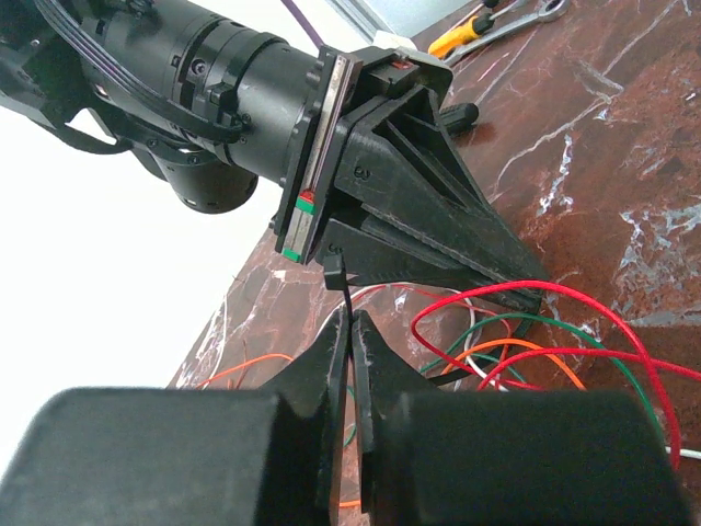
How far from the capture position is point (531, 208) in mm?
229

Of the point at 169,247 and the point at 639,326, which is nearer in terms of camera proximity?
the point at 639,326

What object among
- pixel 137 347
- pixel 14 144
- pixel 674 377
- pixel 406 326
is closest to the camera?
pixel 674 377

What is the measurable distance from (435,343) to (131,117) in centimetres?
19.0

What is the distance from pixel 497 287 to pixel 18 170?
22.77 inches

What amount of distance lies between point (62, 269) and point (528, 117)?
1.810 feet

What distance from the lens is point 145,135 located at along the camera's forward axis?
0.684 ft

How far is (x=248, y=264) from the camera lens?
0.593 m

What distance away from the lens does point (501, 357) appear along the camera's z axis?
0.630ft

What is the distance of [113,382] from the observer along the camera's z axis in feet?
1.903

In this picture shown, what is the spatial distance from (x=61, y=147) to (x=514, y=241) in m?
0.563

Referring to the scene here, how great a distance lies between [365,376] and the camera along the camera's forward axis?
0.089 meters

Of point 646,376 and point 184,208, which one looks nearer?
point 646,376

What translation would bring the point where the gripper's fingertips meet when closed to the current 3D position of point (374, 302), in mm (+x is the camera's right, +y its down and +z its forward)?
(22, 9, 151)

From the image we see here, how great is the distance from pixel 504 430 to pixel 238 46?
17.8 cm

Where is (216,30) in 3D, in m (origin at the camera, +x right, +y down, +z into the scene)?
(-0.055, -0.095, 0.173)

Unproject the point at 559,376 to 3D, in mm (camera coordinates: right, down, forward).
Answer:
(81, 44, 167)

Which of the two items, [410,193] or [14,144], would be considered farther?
[14,144]

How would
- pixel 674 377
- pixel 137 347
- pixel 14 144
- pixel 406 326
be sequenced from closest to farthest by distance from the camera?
pixel 674 377 → pixel 406 326 → pixel 14 144 → pixel 137 347

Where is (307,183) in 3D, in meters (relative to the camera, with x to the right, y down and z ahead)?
(-0.016, -0.029, 0.153)

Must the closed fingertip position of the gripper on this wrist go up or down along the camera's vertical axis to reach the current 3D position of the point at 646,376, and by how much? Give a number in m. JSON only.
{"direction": "down", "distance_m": 0.020}

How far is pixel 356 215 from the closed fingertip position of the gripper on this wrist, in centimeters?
3.8

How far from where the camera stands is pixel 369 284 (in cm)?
16.7

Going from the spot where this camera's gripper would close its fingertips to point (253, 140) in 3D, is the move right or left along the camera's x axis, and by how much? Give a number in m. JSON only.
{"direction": "left", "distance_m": 0.033}

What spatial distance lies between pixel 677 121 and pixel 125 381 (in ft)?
2.124

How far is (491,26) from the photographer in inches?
15.04

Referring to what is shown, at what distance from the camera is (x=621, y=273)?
169 millimetres
